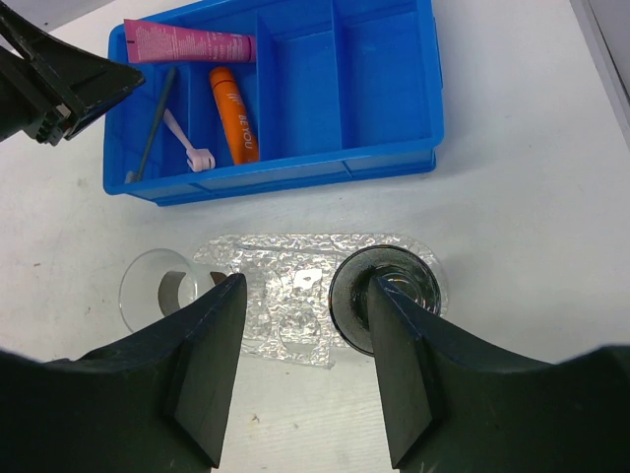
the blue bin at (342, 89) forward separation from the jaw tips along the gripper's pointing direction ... 0.289 meters
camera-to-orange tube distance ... 0.429 meters
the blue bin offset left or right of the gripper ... right: 0.033 meters
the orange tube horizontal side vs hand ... left
